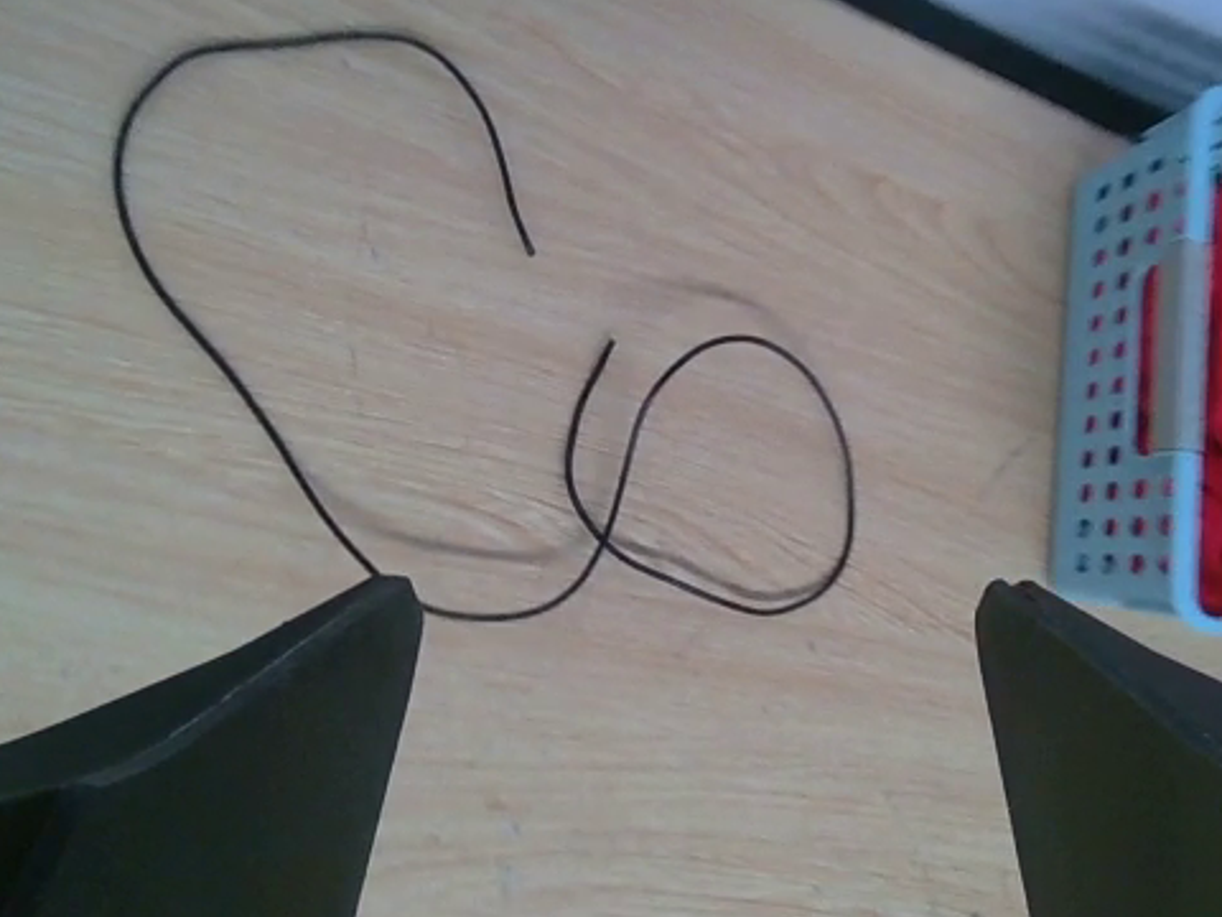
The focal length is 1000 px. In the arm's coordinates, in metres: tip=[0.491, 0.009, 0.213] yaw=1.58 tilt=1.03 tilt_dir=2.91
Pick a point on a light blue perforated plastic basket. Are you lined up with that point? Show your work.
Light blue perforated plastic basket: pixel (1144, 210)
Where the gripper would land if lowered vertically: (448, 602)
Error right in the image ≈ 0.261 m
Error up in the image ≈ 0.156 m
Image right, in the arm's axes = (cos(yaw), sin(yaw)) = (cos(1.58), sin(1.58)) = (-0.009, 1.000)
Image up, in the arm's axes = (-sin(yaw), cos(yaw)) = (-1.000, -0.009)
Move = error right × image right + error up × image up = 0.261 × (-0.009, 1.000) + 0.156 × (-1.000, -0.009) = (-0.158, 0.260) m
New position = tip + move = (0.491, 0.009) + (-0.158, 0.260) = (0.333, 0.269) m
Length of the move = √((-0.158)² + 0.260²) = 0.304 m
Lined up (within 0.02 m)? 0.304 ≥ 0.02, so no
